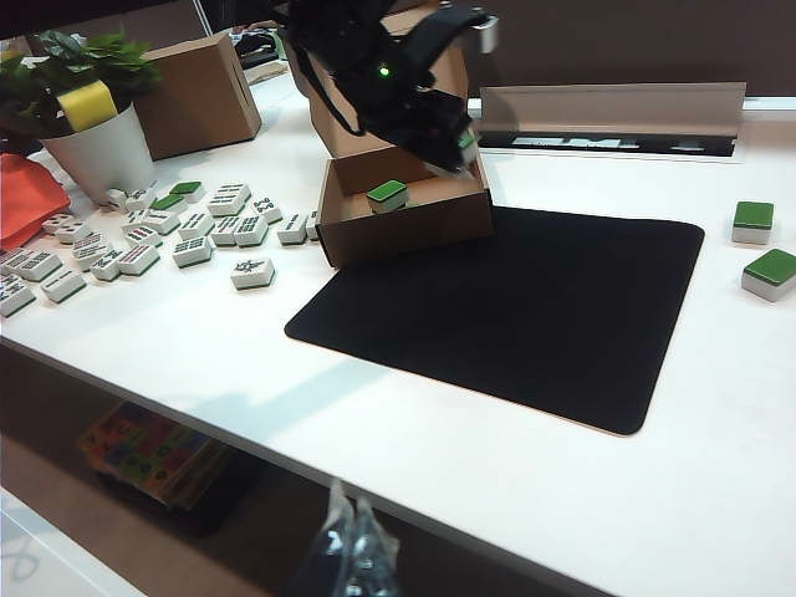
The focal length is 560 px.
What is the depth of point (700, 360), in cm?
46.1
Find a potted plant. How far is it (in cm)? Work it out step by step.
Location: (106, 156)
Edges: (77, 183), (80, 43)
Size in the image = sqrt((80 - 77)^2 + (183 - 43)^2) = 140 px
True size ≈ 21.8 cm
Depth = focal length * true size / size in the image = 560 * 21.8 / 140 = 87.2 cm
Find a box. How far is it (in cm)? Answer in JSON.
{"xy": [200, 108], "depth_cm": 104.2}
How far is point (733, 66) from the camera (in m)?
0.74
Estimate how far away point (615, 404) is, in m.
0.44
